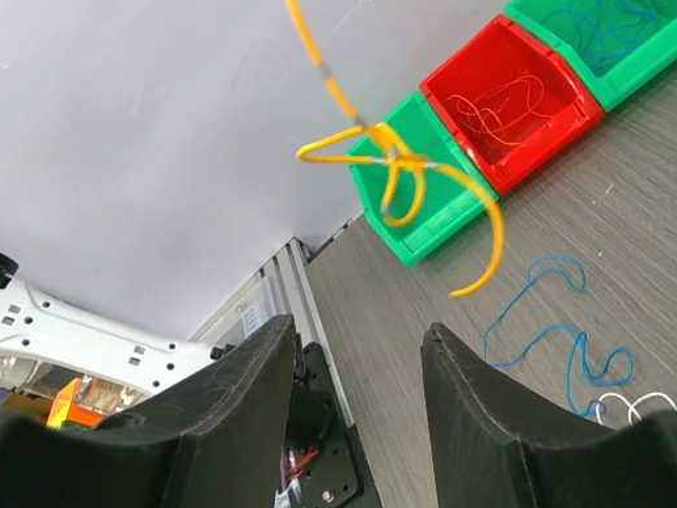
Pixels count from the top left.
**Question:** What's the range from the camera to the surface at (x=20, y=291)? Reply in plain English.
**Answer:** The distance between the lens and the surface at (x=20, y=291) is 0.439 meters.

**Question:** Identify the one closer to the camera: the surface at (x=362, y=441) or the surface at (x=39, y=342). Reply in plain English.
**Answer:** From the camera's viewpoint, the closer of the surface at (x=362, y=441) and the surface at (x=39, y=342) is the surface at (x=39, y=342).

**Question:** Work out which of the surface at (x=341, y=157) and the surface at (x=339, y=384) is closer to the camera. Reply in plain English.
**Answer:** Weighing the surface at (x=341, y=157) against the surface at (x=339, y=384) for camera distance, the nearer is the surface at (x=339, y=384).

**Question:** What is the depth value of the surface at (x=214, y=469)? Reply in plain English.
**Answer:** From the lens, the surface at (x=214, y=469) is about 0.072 meters away.

